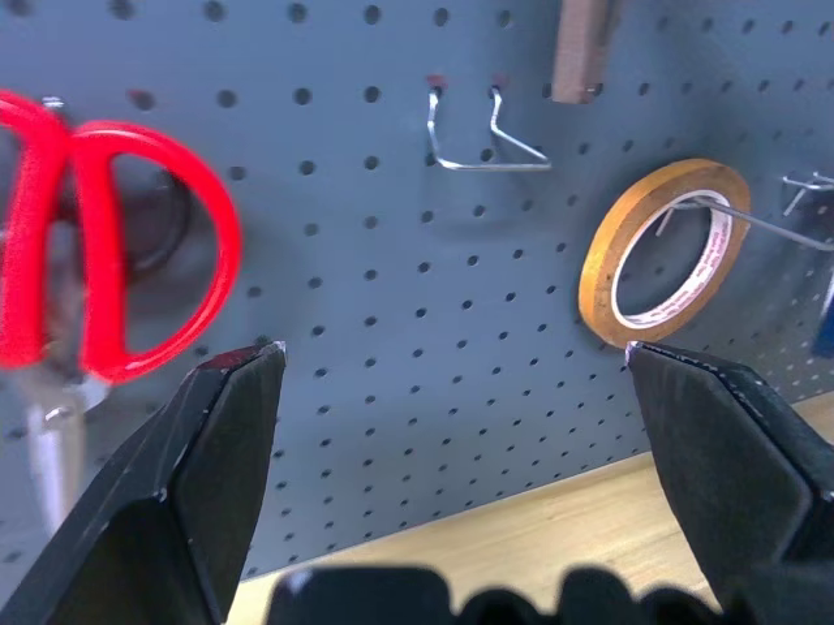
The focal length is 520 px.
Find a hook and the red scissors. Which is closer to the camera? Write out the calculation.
Hook: pixel (497, 130), depth ≈ 19.4 cm
Red scissors: pixel (54, 146), depth ≈ 12.7 cm
Compare the depths: 12.7 < 19.4
Answer: red scissors
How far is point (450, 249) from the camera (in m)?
0.219
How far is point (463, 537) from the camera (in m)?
0.337
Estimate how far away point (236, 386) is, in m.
0.080
